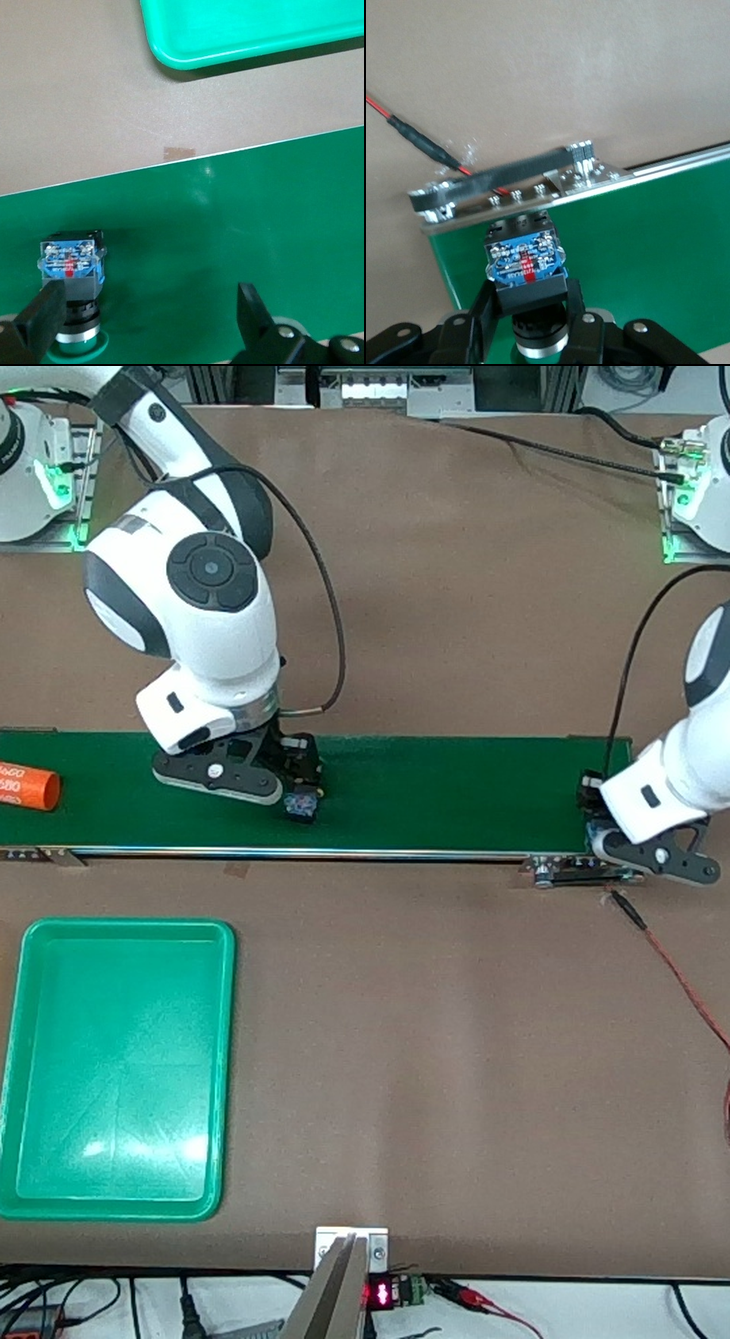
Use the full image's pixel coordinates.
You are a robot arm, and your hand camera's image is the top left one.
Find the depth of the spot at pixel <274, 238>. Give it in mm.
209 millimeters
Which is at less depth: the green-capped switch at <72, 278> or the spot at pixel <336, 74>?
the green-capped switch at <72, 278>
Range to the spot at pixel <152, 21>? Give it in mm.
241 millimeters
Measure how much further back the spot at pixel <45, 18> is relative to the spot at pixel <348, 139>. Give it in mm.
50 millimeters
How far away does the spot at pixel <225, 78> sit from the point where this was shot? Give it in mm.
271 millimeters
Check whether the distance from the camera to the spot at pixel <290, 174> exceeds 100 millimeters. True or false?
true
